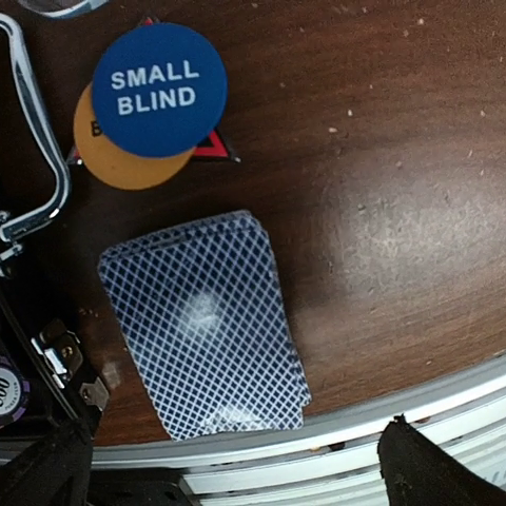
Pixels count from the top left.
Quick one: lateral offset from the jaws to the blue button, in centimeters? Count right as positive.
-2.6

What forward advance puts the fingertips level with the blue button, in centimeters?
6.0

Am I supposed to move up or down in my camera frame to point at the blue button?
up

